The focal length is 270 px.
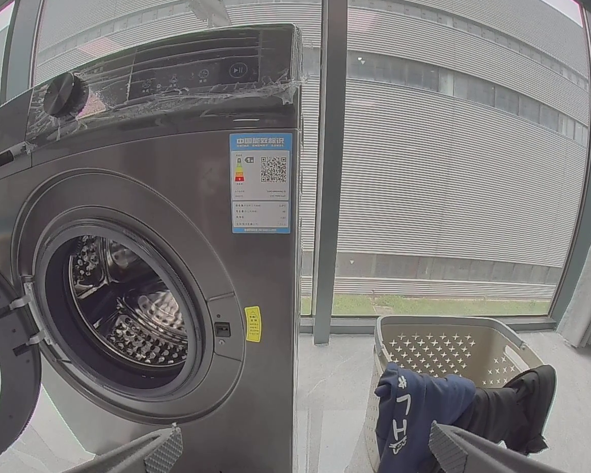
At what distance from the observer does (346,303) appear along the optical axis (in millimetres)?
1182

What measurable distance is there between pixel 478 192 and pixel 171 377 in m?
1.330

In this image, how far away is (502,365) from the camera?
0.521 m

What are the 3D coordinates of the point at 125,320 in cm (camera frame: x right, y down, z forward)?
(-37.8, 16.8, 50.4)

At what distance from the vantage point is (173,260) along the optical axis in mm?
327

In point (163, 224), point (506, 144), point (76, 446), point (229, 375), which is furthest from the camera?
point (506, 144)

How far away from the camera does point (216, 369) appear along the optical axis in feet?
1.175

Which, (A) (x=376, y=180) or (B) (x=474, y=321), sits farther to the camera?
(A) (x=376, y=180)

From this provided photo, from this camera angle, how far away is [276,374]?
0.351 m

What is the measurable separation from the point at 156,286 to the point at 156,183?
1.192 feet

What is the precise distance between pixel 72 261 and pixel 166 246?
0.273 metres

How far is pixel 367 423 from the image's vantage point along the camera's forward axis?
57.9 cm

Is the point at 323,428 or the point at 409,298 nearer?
the point at 323,428

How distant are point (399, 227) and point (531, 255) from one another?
82.9 centimetres

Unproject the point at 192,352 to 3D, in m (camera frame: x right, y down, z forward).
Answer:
(-0.156, 0.168, 0.354)

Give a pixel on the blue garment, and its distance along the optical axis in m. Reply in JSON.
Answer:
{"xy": [413, 421], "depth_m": 0.348}

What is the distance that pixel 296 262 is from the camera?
0.319 metres

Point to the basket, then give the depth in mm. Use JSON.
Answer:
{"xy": [454, 340], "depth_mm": 609}

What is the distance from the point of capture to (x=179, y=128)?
28.1cm

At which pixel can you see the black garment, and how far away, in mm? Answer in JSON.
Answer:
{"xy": [515, 407], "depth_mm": 346}
